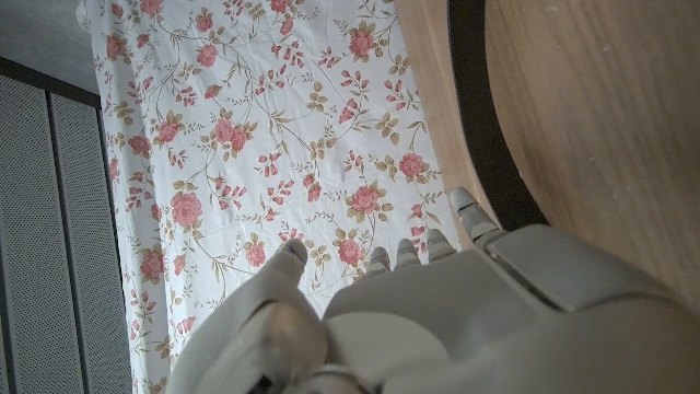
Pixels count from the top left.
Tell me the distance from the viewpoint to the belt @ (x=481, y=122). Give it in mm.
Roughly 232 mm
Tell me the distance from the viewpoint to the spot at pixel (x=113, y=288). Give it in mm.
Roughly 1231 mm
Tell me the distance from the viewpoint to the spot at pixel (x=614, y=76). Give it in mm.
Roughly 117 mm
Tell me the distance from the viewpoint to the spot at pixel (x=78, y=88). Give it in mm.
Roughly 1305 mm
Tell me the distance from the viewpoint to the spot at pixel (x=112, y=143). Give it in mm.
Roughly 683 mm
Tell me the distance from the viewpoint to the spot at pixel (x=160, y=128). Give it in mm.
Roughly 649 mm
